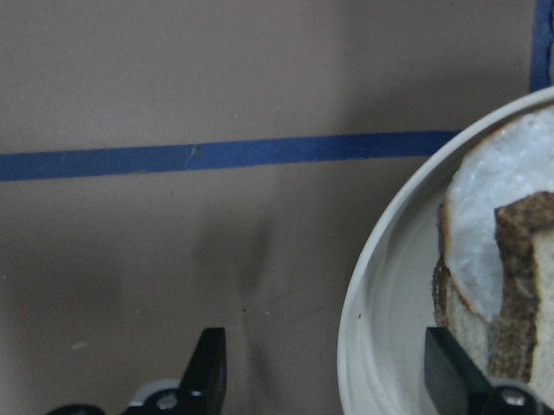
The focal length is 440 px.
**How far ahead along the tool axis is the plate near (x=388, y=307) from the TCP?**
about 23 mm

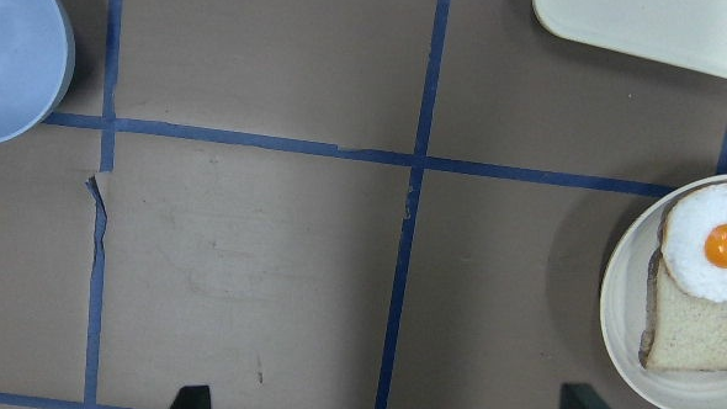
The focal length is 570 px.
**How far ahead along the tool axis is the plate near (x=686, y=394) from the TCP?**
about 292 mm

